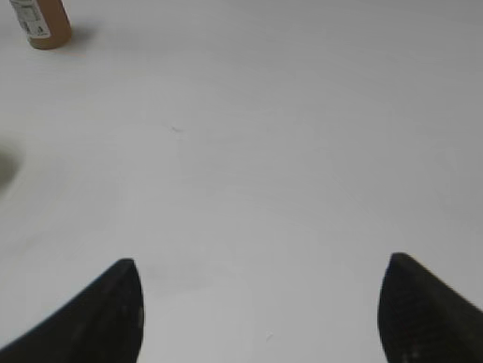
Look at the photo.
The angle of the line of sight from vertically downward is 40 degrees.
